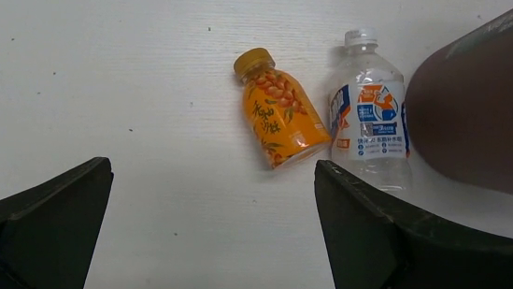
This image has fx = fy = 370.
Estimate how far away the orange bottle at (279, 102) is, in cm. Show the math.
True size: about 6.2 cm
Endpoints: (245, 121), (303, 90)
Apparent size = sqrt((303 - 245)^2 + (121 - 90)^2) = 66 px
Depth = focal length * true size / apparent size = 370 * 6.2 / 66 = 34.8 cm
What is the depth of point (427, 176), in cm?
39.7
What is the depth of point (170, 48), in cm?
39.9
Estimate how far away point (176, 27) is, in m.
0.400
